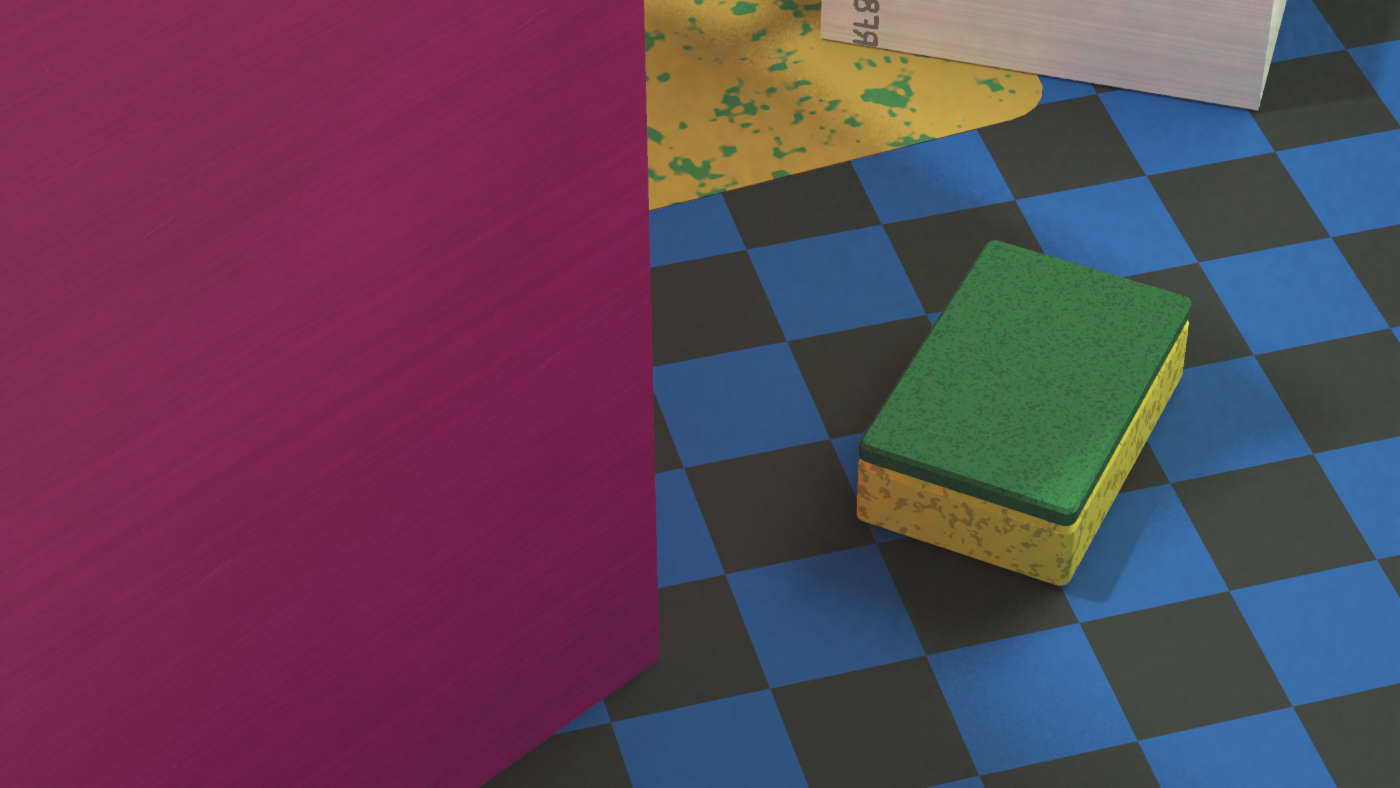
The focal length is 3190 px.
**Question:** What's the distance to pixel (134, 461) from the camera position (metres)?
**Answer:** 0.596

**Question:** Give me the range from the camera to the sponge at (1023, 411). Report lengths in metres.
**Answer:** 0.790

**Question:** Which is the closer of the two, pixel (734, 177) or pixel (397, 411)?
**Answer:** pixel (397, 411)

**Question:** I'd like the distance from the camera to pixel (623, 451). Report lengths in metres.
**Answer:** 0.711

**Question:** Checking: how far is pixel (291, 722) from my camera right now (metres)?
**Answer:** 0.673

**Question:** Along the viewing direction, how far away is pixel (953, 122) (metres)?
**Answer:** 0.919

